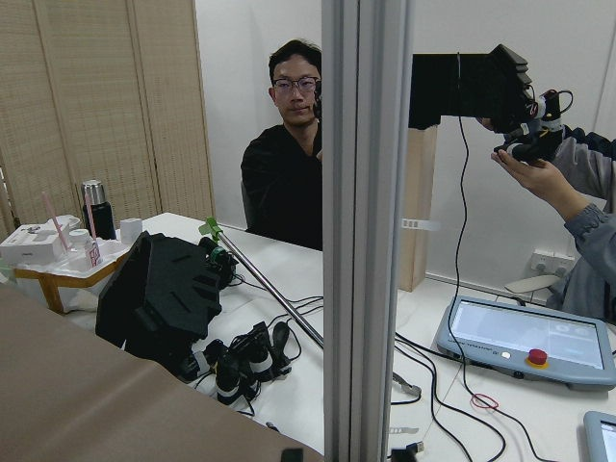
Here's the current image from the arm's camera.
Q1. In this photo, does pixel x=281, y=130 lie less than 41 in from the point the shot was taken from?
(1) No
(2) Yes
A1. 1

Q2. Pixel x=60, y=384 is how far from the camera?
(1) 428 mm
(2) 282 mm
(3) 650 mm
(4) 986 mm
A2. 3

